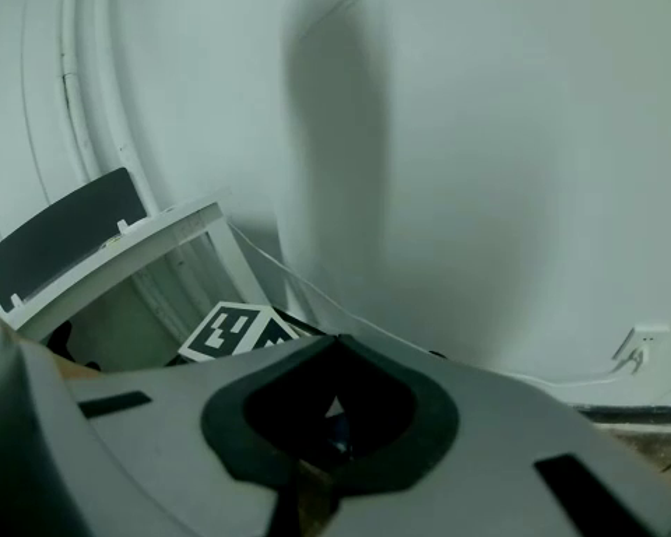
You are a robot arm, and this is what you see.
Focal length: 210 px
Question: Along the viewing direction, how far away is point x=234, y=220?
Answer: Roughly 31.3 inches

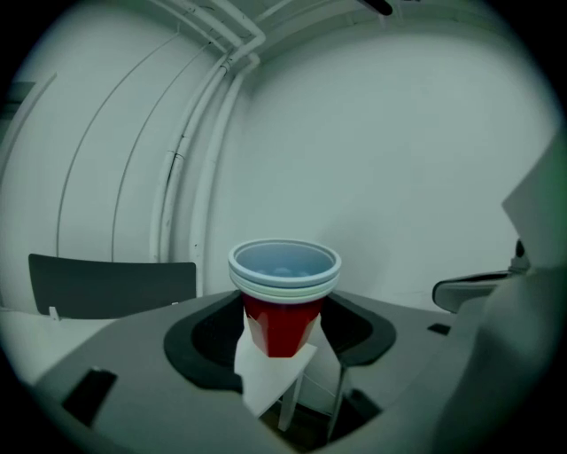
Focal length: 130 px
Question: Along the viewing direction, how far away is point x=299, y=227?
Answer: Roughly 24.0 inches

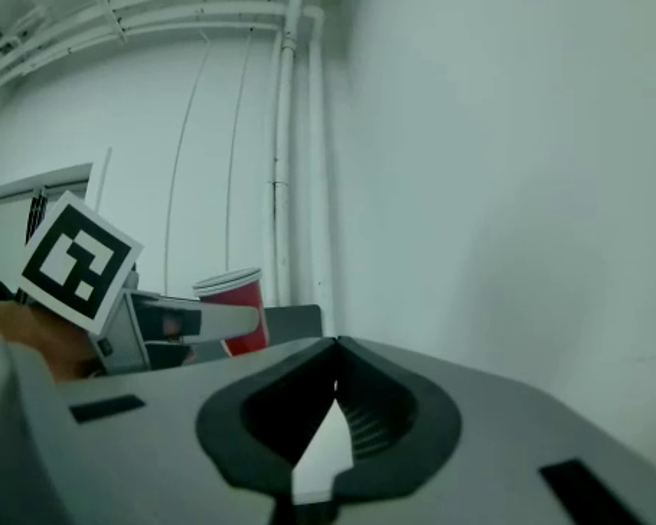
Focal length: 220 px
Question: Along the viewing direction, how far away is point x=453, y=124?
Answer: Roughly 17.0 inches

